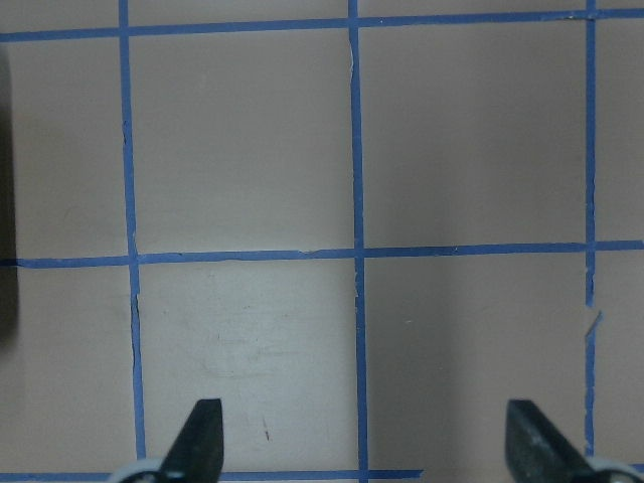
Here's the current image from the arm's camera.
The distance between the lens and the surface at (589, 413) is 49 cm.
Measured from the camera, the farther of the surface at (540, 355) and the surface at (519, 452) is the surface at (540, 355).
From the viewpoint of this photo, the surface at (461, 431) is 49 cm away.
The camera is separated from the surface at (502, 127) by 48 cm.
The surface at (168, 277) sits 49 cm from the camera.
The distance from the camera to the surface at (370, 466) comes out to 50 cm.
